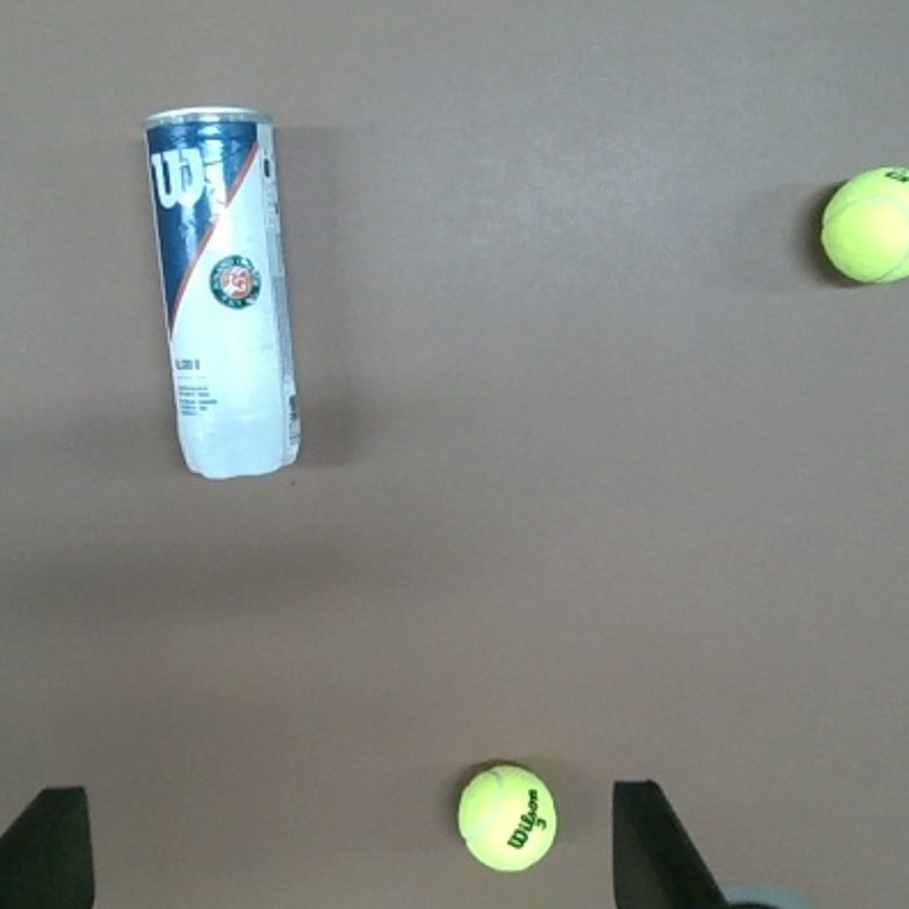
TCP to the can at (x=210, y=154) along tool axis: 35 centimetres
the can sideways distance from gripper: left by 10 centimetres
